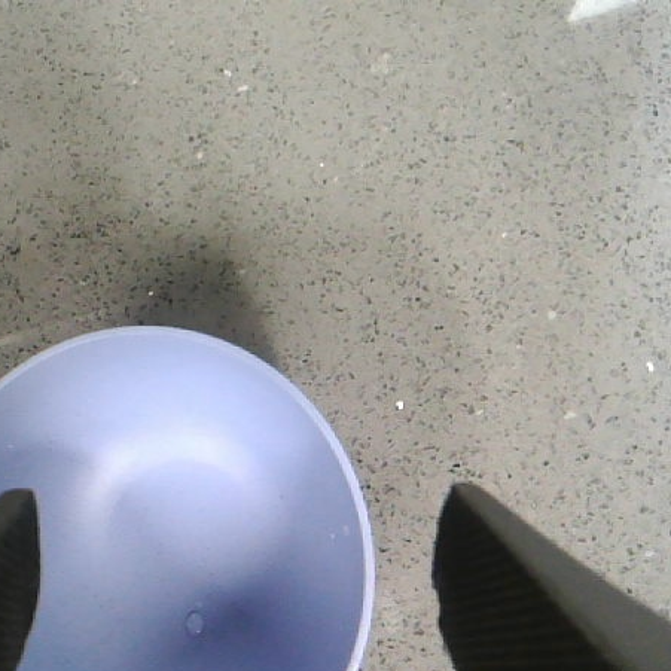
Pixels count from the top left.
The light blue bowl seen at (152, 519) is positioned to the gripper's left.
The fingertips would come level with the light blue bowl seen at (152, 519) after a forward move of 153 mm.
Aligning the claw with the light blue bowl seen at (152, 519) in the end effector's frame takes 37 mm to the left and 100 mm down.
